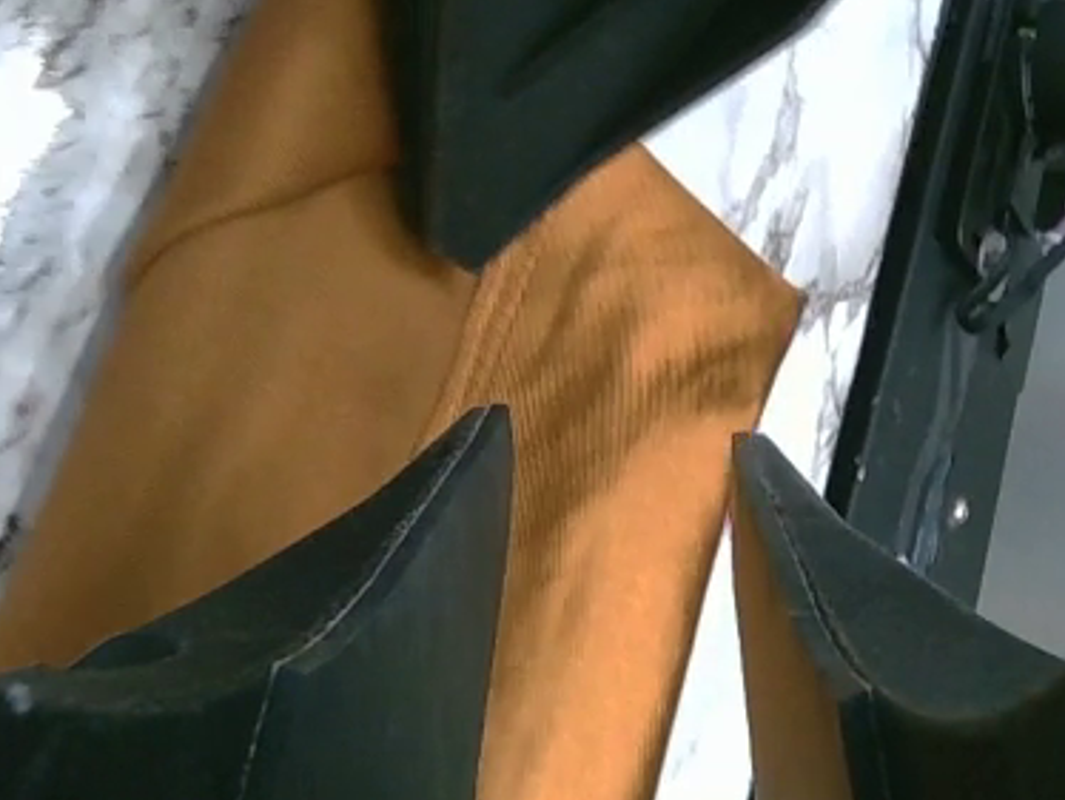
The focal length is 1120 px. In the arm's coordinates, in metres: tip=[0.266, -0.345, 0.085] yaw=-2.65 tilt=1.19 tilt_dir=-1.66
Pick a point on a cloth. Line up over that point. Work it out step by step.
Cloth: pixel (291, 351)
Spot straight below the gripper: (320, 429)
Offset right in the picture: about -0.006 m
Offset up in the picture: about 0.014 m
Picture right, in the arm's axes = (cos(yaw), sin(yaw)) = (cos(-2.65), sin(-2.65)) = (-0.882, -0.472)
Picture up, in the arm's axes = (-sin(yaw), cos(yaw)) = (0.472, -0.882)
Move = offset right * picture right + offset up * picture up = -0.006 * (-0.882, -0.472) + 0.014 * (0.472, -0.882) = (0.012, -0.010) m
Target = tip + move = (0.266, -0.345) + (0.012, -0.010) = (0.278, -0.355) m
Length of the move = sqrt(0.012^2 + (-0.010)^2) = 0.016 m
Lined up to begin with (within 0.02 m)? 0.016 < 0.02, so yes
